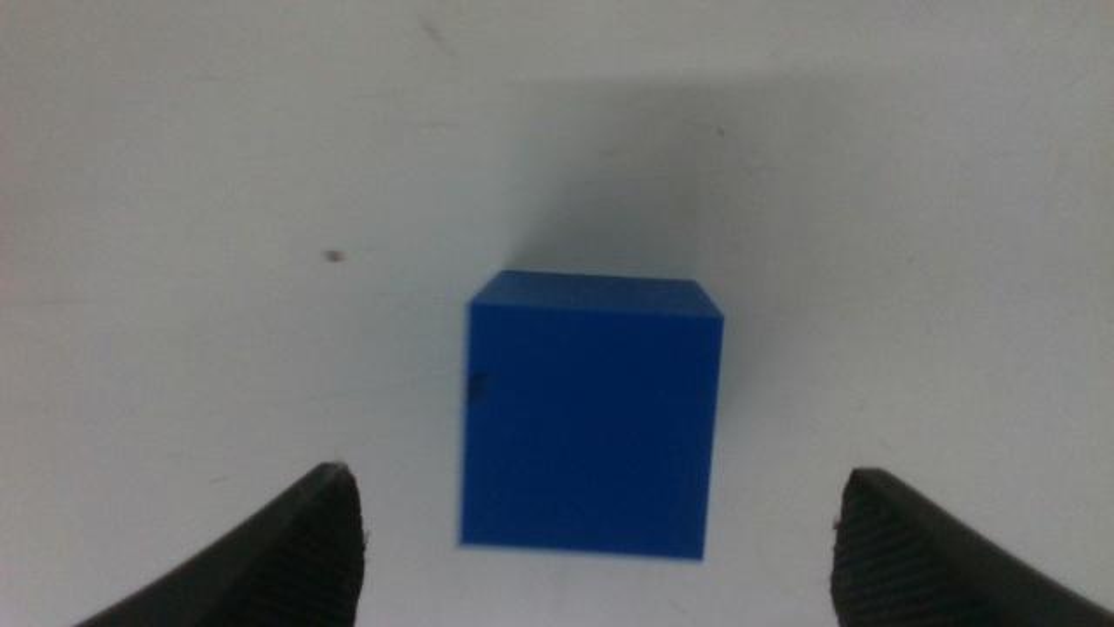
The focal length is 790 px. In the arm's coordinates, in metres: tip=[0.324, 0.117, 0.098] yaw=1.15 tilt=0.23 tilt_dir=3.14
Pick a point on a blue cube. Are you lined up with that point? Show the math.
Blue cube: at (592, 410)
Where the gripper would land: (608, 449)
Error right in the image ≈ -0.003 m
Error up in the image ≈ 0.007 m
Image right, in the arm's axes = (cos(yaw), sin(yaw)) = (cos(1.15), sin(1.15)) = (0.408, 0.913)
Image up, in the arm's axes = (-sin(yaw), cos(yaw)) = (-0.913, 0.408)
Move = error right × image right + error up × image up = -0.003 × (0.408, 0.913) + 0.007 × (-0.913, 0.408) = (-0.008, 0.000) m
Target = tip + move = (0.324, 0.117) + (-0.008, 0.000) = (0.316, 0.117) m
Distance to move = √((-0.008)² + 0.000²) = 0.008 m
Lined up (within 0.02 m)? 0.008 < 0.02, so yes
